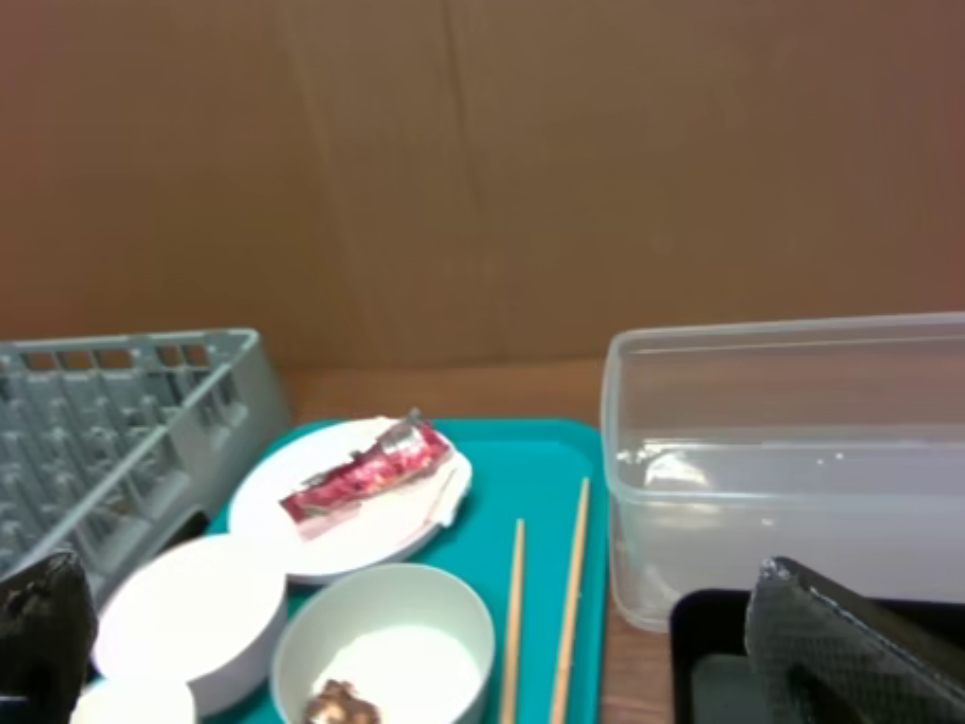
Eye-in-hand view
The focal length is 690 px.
Robot, how far forward along the tool axis is the plate at pixel (369, 540) from your fingertips? Answer in centimetres. Answer: About 33.0cm
What's the left-right and up-down distance between where the gripper is pointing and the bowl at pixel (392, 631)? Answer in centimetres. Answer: 1.6cm to the left; 26.2cm down
For alignment with the plate at pixel (369, 540), what lateral step should the arm take? Answer in centimetres. Answer: 3.8cm to the left
